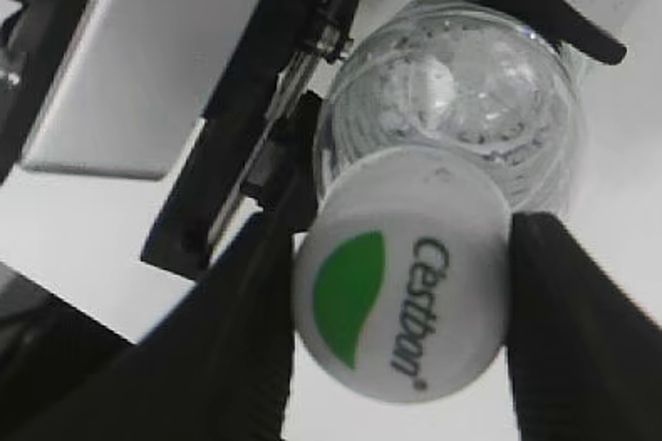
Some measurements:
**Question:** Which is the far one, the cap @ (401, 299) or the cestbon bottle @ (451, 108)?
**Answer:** My answer is the cestbon bottle.

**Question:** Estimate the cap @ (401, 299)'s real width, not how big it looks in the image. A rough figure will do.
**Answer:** The cap @ (401, 299): about 29 millimetres.

